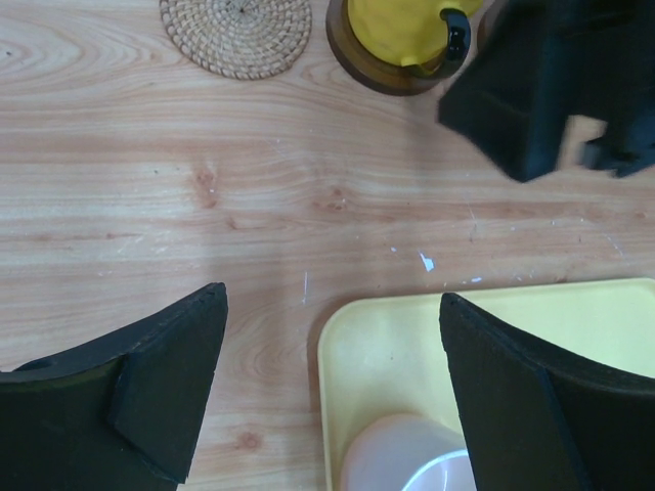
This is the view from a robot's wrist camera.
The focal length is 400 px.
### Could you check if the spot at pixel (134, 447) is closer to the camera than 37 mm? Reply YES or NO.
NO

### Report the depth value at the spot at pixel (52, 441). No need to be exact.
6 cm

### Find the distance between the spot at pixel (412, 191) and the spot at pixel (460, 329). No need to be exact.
19 cm

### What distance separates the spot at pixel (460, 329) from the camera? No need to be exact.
13 cm

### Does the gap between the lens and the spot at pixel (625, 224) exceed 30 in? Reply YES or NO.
NO

